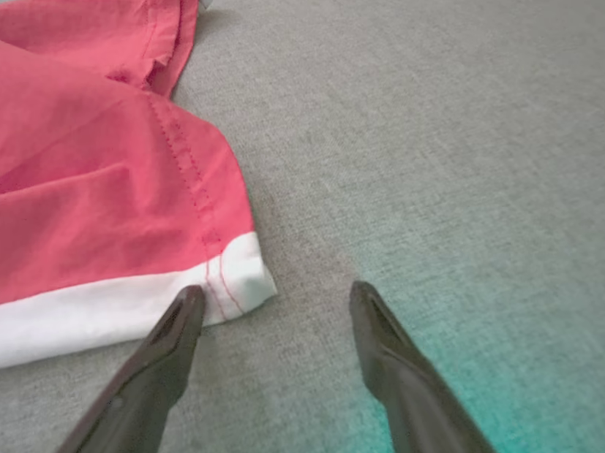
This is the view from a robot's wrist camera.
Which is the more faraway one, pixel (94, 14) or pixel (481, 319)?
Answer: pixel (94, 14)
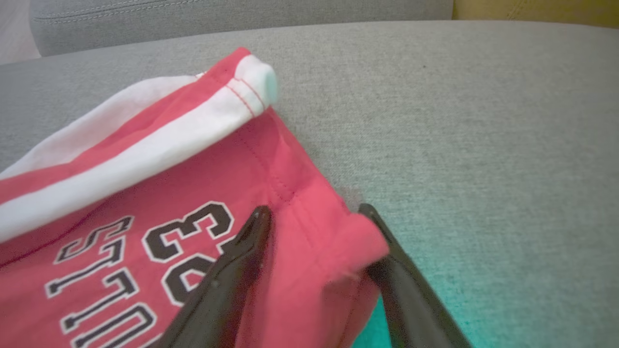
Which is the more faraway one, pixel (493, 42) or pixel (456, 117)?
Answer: pixel (493, 42)
